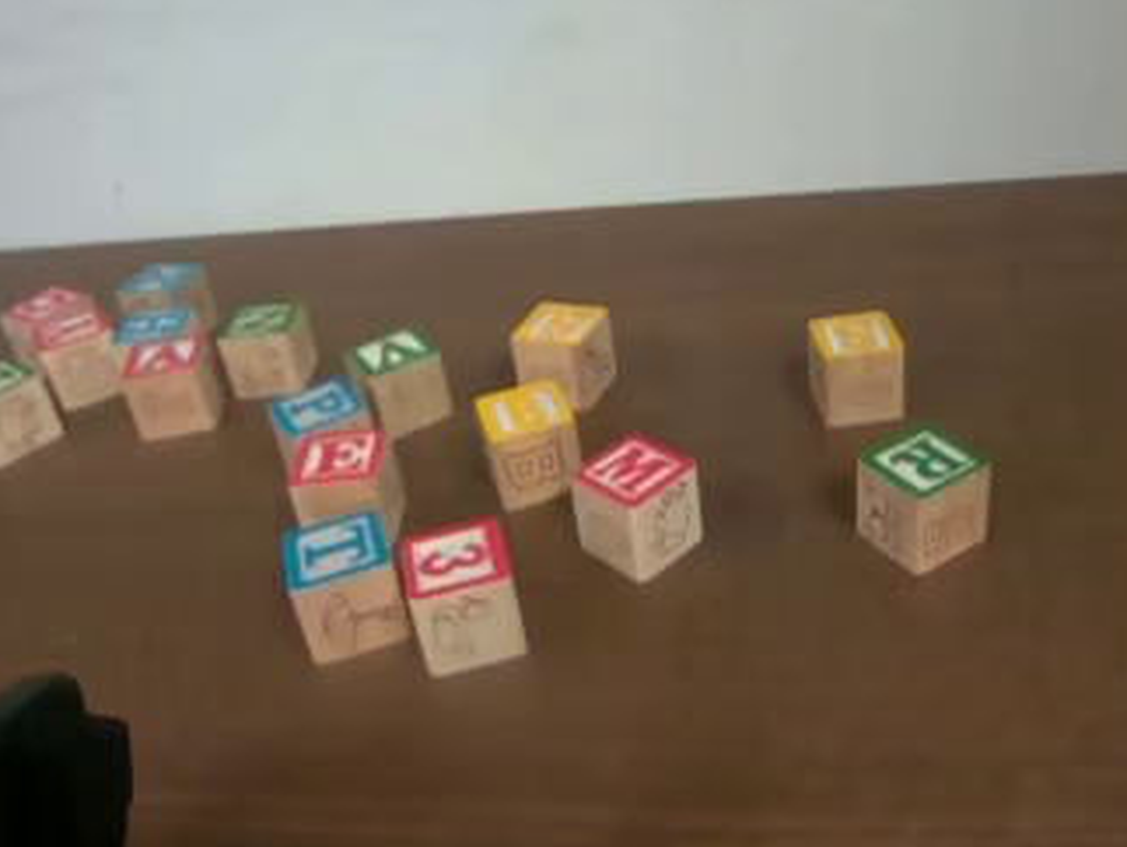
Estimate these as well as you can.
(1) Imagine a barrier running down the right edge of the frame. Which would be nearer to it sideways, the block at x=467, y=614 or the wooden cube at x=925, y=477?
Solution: The wooden cube.
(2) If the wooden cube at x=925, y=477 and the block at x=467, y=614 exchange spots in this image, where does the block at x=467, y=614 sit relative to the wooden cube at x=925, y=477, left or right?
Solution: Right.
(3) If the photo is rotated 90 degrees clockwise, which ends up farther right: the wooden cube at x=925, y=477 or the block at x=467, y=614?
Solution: The wooden cube.
